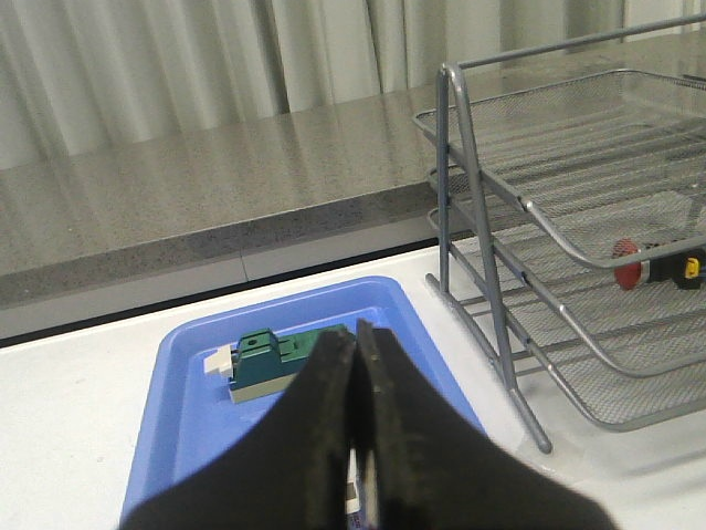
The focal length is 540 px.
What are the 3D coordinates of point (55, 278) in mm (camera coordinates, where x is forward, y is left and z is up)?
(661, 358, -16)

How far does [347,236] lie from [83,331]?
351 millimetres

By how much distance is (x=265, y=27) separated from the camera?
1122 millimetres

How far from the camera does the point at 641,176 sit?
47.3 cm

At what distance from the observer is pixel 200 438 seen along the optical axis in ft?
1.596

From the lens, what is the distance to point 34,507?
17.84 inches

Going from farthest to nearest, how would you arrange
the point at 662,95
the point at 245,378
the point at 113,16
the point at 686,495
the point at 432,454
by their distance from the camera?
the point at 113,16
the point at 662,95
the point at 245,378
the point at 686,495
the point at 432,454

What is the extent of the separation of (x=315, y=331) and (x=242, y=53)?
79.2 centimetres

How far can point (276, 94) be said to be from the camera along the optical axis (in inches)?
46.50

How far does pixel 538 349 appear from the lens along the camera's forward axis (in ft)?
1.325

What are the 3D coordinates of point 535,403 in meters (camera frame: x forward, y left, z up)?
(0.462, -0.153, -0.115)

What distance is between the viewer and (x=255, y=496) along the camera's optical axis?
0.065 metres

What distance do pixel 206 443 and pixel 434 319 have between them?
26.0 cm

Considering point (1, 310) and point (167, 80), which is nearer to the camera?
point (1, 310)

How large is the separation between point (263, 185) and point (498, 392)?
1.504ft

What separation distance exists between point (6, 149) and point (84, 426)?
86.7 cm

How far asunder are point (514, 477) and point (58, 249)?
2.413ft

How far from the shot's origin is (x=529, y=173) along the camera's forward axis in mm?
494

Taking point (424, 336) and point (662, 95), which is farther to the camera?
point (662, 95)

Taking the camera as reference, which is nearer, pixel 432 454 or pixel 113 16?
pixel 432 454

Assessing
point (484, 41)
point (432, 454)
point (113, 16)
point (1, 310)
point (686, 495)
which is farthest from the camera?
point (484, 41)

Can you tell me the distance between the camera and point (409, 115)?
1.009 metres

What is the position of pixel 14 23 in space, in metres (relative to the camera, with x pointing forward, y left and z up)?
(1.059, 0.669, 0.477)
